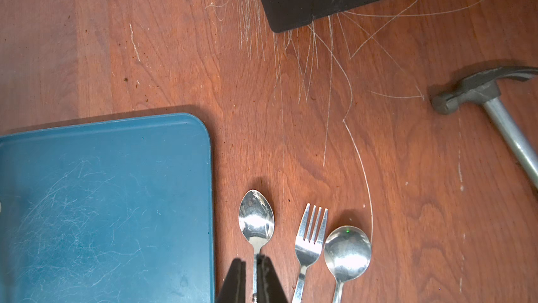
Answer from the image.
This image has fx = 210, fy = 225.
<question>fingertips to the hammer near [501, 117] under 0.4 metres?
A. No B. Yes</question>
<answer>B. Yes</answer>
